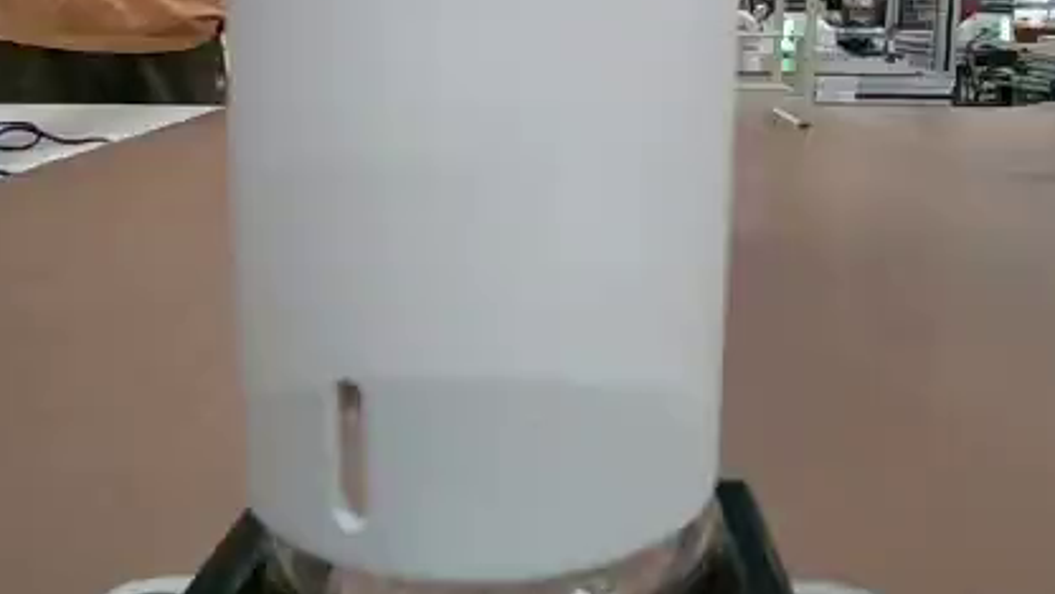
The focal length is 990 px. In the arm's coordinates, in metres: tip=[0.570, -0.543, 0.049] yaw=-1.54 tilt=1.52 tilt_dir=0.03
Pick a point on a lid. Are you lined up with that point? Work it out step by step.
Lid: pixel (485, 57)
Spot straight below the gripper: below the picture
Gap right in the picture ≈ 0.001 m
Gap up in the picture ≈ -0.049 m (as if seen from straight overhead; perspective puts the point's pixel above the landing spot)
Picture right, in the arm's axes = (cos(yaw), sin(yaw)) = (cos(-1.54), sin(-1.54)) = (0.031, -1.000)
Picture up, in the arm's axes = (-sin(yaw), cos(yaw)) = (1.000, 0.031)
Move = gap right × picture right + gap up × picture up = 0.001 × (0.031, -1.000) + (-0.049) × (1.000, 0.031) = (-0.049, -0.003) m
Target = tip + move = (0.570, -0.543) + (-0.049, -0.003) = (0.521, -0.546) m
Length of the move = √((-0.049)² + (-0.003)²) = 0.049 m
Lined up (within 0.02 m)? 0.049 ≥ 0.02, so no
